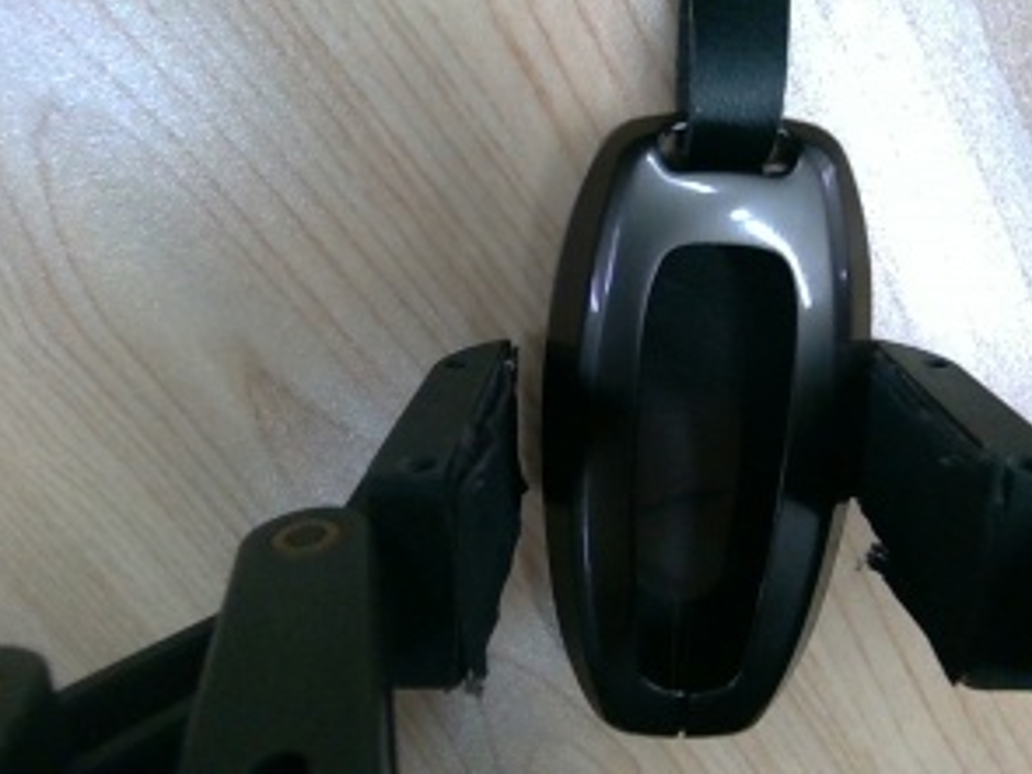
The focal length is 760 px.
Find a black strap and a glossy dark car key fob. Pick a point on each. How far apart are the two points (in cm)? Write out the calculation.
Black strap: pixel (732, 22), depth ≈ 7.7 cm
Glossy dark car key fob: pixel (704, 443), depth ≈ 8.9 cm
Offset across the image ≈ 4.4 cm
Depth offset = 8.9 - 7.7 = 1.2 cm
Total distance = √(offset across the image² + depth offset²) = √(4.4² + 1.2²) = 4.6 cm
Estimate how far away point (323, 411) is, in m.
0.113
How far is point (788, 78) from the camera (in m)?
0.100
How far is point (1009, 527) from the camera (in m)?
0.067
